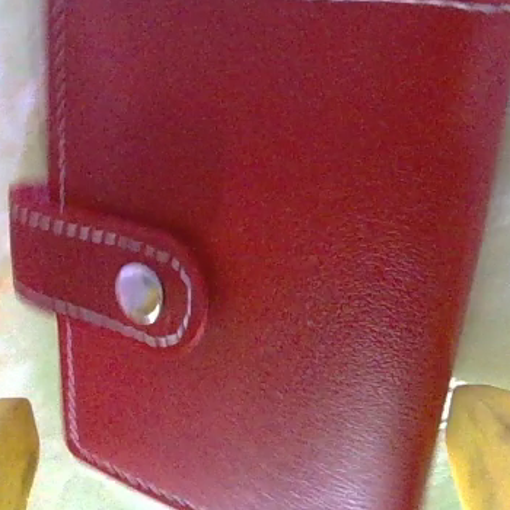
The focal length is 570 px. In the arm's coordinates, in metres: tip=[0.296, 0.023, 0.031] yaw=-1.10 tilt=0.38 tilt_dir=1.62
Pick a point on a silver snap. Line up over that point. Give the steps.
Silver snap: at (140, 293)
Where the gripper would land: (252, 395)
Gap right in the picture ≈ -0.020 m
Gap up in the picture ≈ 0.018 m
Picture right, in the arm's axes = (cos(yaw), sin(yaw)) = (cos(-1.10), sin(-1.10)) = (0.454, -0.891)
Picture up, in the arm's axes = (-sin(yaw), cos(yaw)) = (0.891, 0.454)
Move = gap right × picture right + gap up × picture up = -0.020 × (0.454, -0.891) + 0.018 × (0.891, 0.454) = (0.007, 0.026) m
New position = tip + move = (0.296, 0.023) + (0.007, 0.026) = (0.303, 0.049) m
Distance to move = √(0.007² + 0.026²) = 0.027 m
Lined up already (within 0.02 m)? 0.027 ≥ 0.02, so no
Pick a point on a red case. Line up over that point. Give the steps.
Red case: at (276, 137)
Where the gripper would land: (252, 395)
Gap right in the picture ≈ 0.004 m
Gap up in the picture ≈ 0.046 m
Picture right, in the arm's axes = (cos(yaw), sin(yaw)) = (cos(-1.10), sin(-1.10)) = (0.454, -0.891)
Picture up, in the arm's axes = (-sin(yaw), cos(yaw)) = (0.891, 0.454)
Move = gap right × picture right + gap up × picture up = 0.004 × (0.454, -0.891) + 0.046 × (0.891, 0.454) = (0.043, 0.017) m
New position = tip + move = (0.296, 0.023) + (0.043, 0.017) = (0.339, 0.040) m
Distance to move = √(0.043² + 0.017²) = 0.046 m
Lined up already (within 0.02 m)? 0.046 ≥ 0.02, so no
